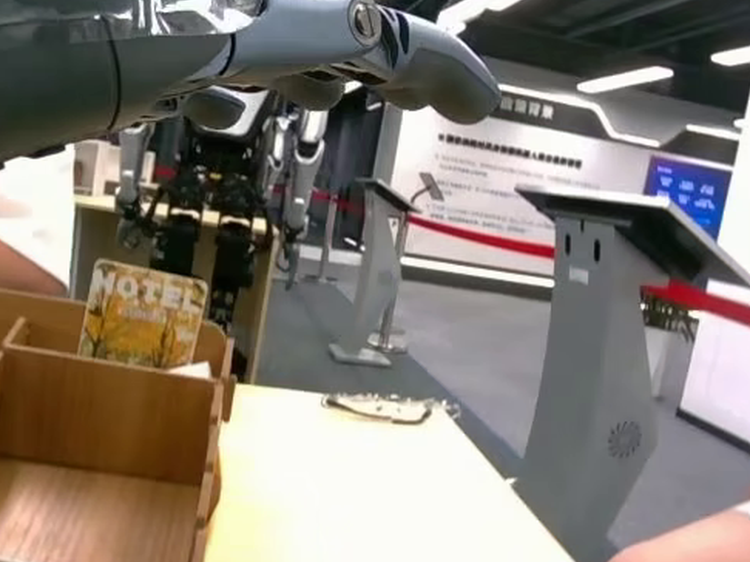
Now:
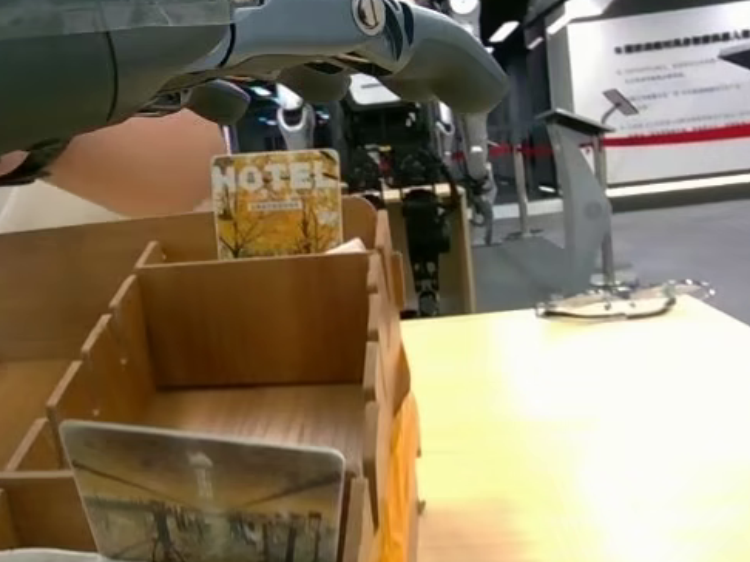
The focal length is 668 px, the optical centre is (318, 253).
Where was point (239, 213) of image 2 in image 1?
[109, 313]
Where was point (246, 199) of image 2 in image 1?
[118, 303]
